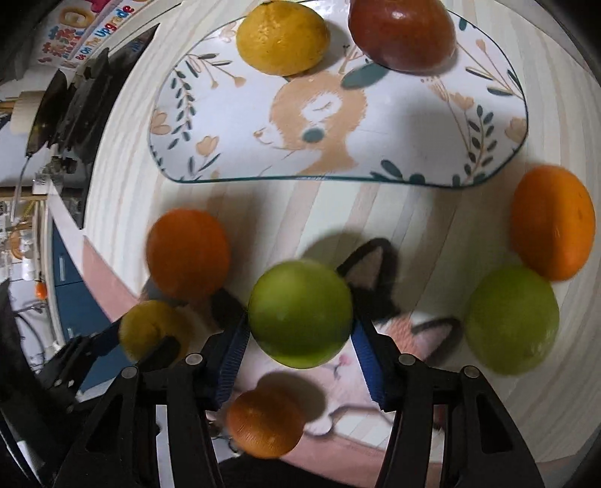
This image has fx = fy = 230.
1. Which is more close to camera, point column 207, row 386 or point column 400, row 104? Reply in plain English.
It's point column 207, row 386.
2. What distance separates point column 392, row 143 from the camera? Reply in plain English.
I'd estimate 4.3 inches.
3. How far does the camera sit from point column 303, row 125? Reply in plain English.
Maybe 5.0 inches.
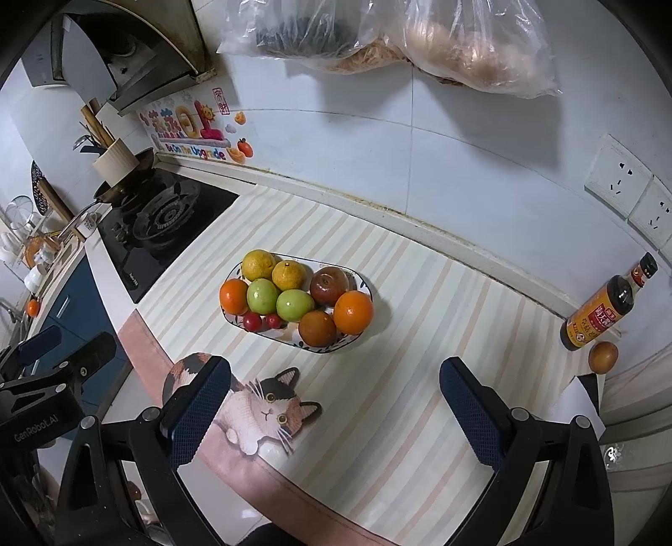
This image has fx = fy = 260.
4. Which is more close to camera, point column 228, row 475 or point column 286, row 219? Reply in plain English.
It's point column 228, row 475.
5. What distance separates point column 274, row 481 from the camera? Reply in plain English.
I'd estimate 11.8 inches.
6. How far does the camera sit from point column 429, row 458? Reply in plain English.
Maybe 11.6 inches.
